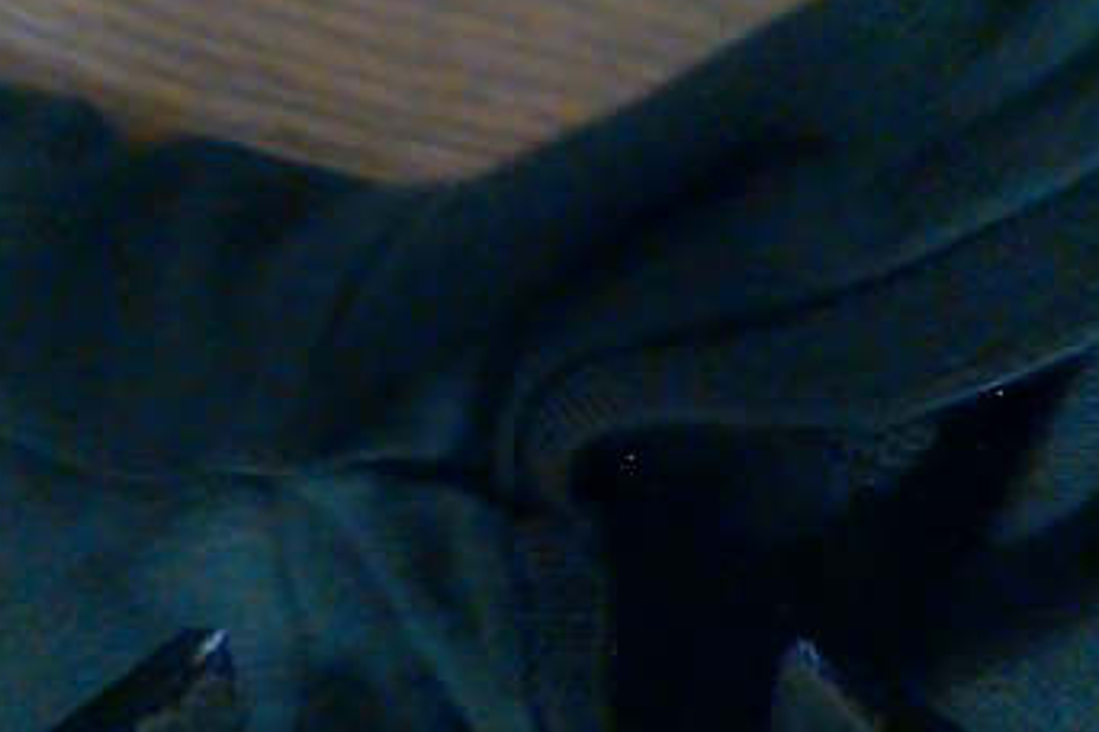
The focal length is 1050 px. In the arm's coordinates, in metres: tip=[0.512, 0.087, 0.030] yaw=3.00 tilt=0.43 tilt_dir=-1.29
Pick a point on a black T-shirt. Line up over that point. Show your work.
Black T-shirt: pixel (547, 374)
Where the gripper would land: (558, 572)
Error right in the image ≈ 0.000 m
Error up in the image ≈ 0.026 m
Image right, in the arm's axes = (cos(yaw), sin(yaw)) = (cos(3.00), sin(3.00)) = (-0.990, 0.141)
Image up, in the arm's axes = (-sin(yaw), cos(yaw)) = (-0.141, -0.990)
Move = error right × image right + error up × image up = 0.000 × (-0.990, 0.141) + 0.026 × (-0.141, -0.990) = (-0.004, -0.026) m
Target = tip + move = (0.512, 0.087) + (-0.004, -0.026) = (0.508, 0.061) m
Length of the move = √((-0.004)² + (-0.026)²) = 0.026 m
Lined up before the move (within 0.02 m)? 0.026 ≥ 0.02, so no
